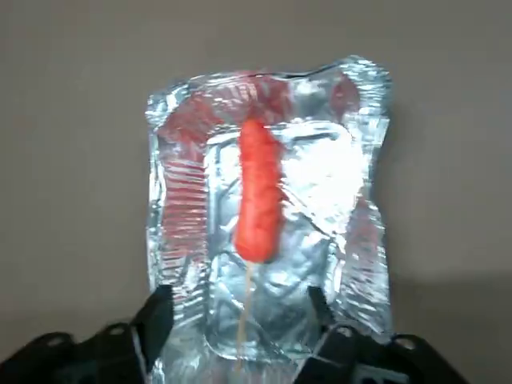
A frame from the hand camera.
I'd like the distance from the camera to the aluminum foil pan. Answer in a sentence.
The aluminum foil pan appears at a camera distance of 22.1 cm.

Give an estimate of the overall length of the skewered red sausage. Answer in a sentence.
The overall length of the skewered red sausage works out to 10.0 cm.

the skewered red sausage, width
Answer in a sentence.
A grasp on the skewered red sausage requires a jaw opening of about 2.8 cm.

